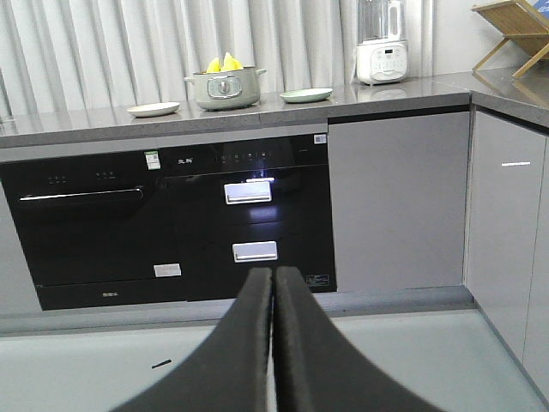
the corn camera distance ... 1.58 m
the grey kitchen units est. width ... 0.46 m
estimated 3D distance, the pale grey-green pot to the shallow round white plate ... 0.33 m
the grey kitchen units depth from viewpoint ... 1.49 m
